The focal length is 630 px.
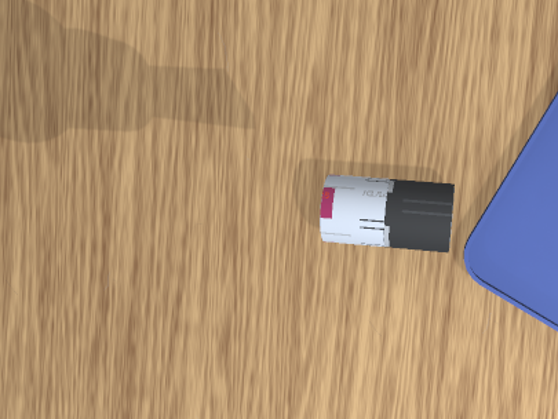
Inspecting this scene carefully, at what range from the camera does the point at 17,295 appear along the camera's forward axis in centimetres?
37.4

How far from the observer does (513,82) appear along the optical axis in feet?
0.97

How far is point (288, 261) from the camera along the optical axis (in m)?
0.33

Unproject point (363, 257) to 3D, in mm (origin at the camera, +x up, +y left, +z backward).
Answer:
(-25, -44, -320)

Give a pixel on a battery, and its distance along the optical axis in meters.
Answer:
[387,212], 0.283 meters

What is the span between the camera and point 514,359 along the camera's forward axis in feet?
0.99

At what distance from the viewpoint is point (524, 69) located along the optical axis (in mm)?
293

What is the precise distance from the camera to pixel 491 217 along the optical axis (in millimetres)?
299

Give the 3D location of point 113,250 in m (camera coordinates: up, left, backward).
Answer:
(-0.022, 0.088, -0.357)

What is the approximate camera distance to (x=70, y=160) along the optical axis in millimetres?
360

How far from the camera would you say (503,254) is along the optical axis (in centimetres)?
29.8

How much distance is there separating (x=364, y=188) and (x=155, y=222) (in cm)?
12.2
